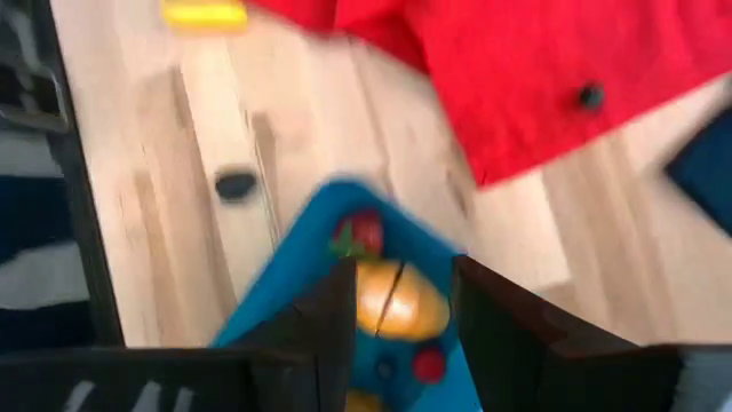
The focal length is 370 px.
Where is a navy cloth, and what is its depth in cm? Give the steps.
Location: (34, 205)
Edges: (36, 177), (36, 246)
Apparent size = 246 - 177 = 69 px
Physical size: about 5.4 cm
Distance from the camera = focal length * physical size / apparent size = 370 * 5.4 / 69 = 29.0 cm
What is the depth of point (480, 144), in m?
0.236
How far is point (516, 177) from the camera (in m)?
0.233
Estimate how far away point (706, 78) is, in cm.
21.6
